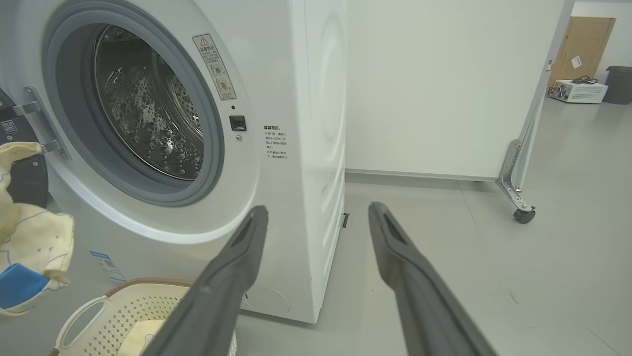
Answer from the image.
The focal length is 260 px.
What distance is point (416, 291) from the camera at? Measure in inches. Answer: I'd estimate 2.9 inches.
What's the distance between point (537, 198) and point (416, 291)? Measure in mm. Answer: approx 1201 millimetres
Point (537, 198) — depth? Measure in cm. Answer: Close to 95.1 centimetres.
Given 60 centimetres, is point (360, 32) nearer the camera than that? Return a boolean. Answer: false
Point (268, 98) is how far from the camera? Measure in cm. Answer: Estimated at 31.4 centimetres.
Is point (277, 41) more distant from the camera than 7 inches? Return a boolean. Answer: true
